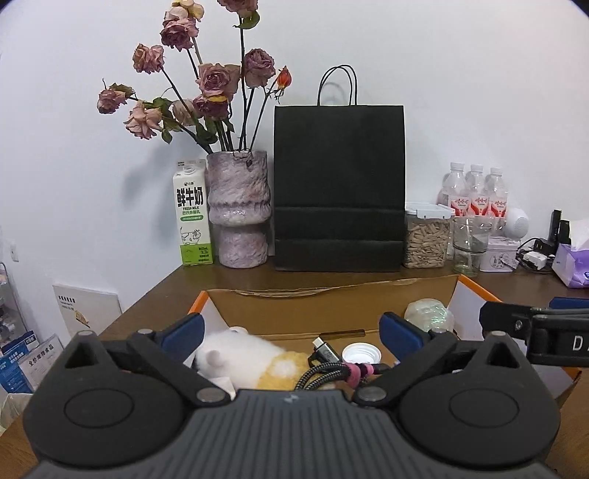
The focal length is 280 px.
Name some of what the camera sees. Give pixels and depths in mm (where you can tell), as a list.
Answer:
- crumpled clear plastic wrap [429, 313]
- coiled braided cable [324, 367]
- white bottle cap [362, 354]: 268 mm
- open cardboard box [331, 295]: 316 mm
- tabletop [155, 310]: 402 mm

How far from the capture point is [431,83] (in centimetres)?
51.0

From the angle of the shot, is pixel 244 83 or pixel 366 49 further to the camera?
pixel 366 49

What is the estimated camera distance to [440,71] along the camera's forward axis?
0.496 metres

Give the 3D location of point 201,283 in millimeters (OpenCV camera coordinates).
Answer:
(-177, 70, 509)

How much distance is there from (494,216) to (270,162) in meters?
0.552

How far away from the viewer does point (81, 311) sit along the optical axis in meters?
0.839

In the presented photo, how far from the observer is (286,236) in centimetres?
54.4

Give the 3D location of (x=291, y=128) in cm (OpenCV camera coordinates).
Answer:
(-0.3, -22.7, 49.3)

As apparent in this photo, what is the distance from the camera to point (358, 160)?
489mm

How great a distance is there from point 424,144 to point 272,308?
0.517 metres

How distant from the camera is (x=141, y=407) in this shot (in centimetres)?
4.8

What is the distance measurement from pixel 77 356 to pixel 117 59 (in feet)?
2.988

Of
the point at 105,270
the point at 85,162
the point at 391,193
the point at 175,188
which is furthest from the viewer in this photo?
the point at 105,270

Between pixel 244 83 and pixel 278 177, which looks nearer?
pixel 244 83

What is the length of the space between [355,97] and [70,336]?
1444 millimetres

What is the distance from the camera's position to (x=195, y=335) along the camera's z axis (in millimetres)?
130

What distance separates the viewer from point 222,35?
0.528 metres
